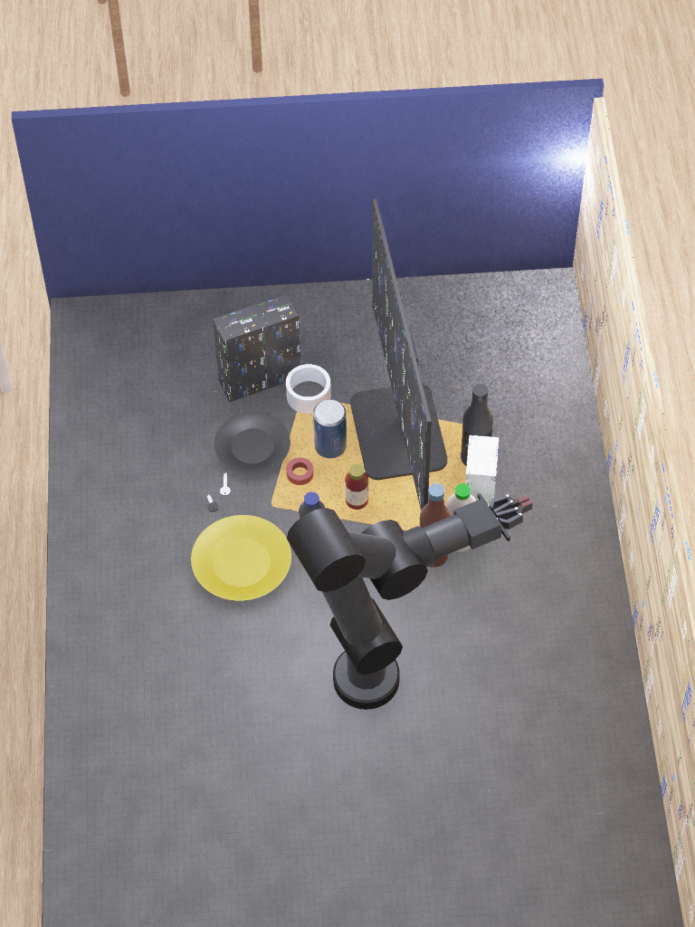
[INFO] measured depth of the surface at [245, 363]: 4.23 m
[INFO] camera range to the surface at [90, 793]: 3.82 m
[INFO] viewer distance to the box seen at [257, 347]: 4.20 m
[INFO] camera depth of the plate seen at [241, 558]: 4.10 m
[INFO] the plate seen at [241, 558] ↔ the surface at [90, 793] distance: 0.57 m
